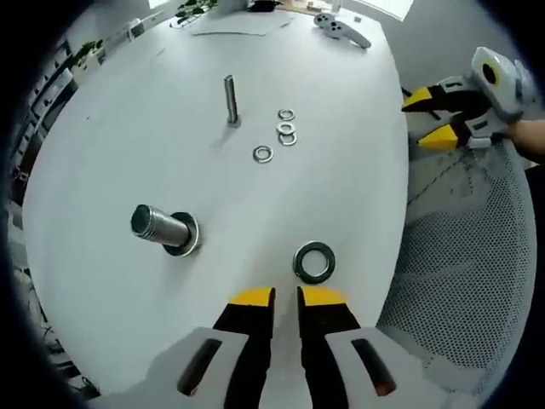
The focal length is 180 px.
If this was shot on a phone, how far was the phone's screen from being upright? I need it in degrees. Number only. 73
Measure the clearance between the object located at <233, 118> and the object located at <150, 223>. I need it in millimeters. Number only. 114
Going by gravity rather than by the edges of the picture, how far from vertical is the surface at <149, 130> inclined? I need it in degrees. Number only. 90
